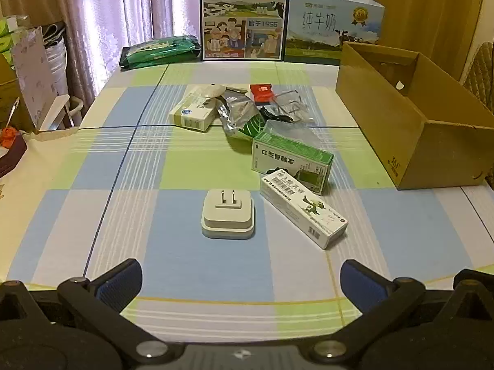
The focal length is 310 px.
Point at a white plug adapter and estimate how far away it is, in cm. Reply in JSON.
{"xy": [228, 218], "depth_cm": 35.6}
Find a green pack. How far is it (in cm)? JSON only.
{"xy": [161, 52], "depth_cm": 73.0}
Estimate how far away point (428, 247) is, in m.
0.36
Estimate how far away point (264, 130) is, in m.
0.48
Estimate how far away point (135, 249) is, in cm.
35.0
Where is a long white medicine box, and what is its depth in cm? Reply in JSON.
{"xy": [303, 213], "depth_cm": 36.6}
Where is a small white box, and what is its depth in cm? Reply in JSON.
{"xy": [192, 114], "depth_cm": 53.2}
